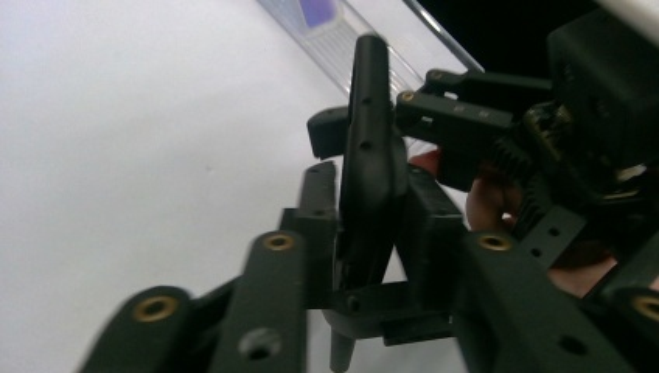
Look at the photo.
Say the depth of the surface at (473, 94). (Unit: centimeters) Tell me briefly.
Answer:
The camera is separated from the surface at (473, 94) by 16.0 centimetres.
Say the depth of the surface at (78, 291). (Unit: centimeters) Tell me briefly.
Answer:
The camera is separated from the surface at (78, 291) by 18.5 centimetres.
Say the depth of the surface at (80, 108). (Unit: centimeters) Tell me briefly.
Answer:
The camera is separated from the surface at (80, 108) by 23.3 centimetres.
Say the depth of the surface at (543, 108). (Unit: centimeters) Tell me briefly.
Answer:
The camera is separated from the surface at (543, 108) by 13.4 centimetres.
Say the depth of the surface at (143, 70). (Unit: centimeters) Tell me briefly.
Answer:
The camera is separated from the surface at (143, 70) by 26.7 centimetres.
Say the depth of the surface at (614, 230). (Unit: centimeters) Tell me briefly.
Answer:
The camera is separated from the surface at (614, 230) by 10.7 centimetres.
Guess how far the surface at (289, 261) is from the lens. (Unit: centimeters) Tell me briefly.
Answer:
The surface at (289, 261) lies at roughly 6.5 centimetres from the camera.
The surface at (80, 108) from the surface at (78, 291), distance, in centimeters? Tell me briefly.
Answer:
The Euclidean distance from the surface at (80, 108) to the surface at (78, 291) measures 12.7 centimetres.
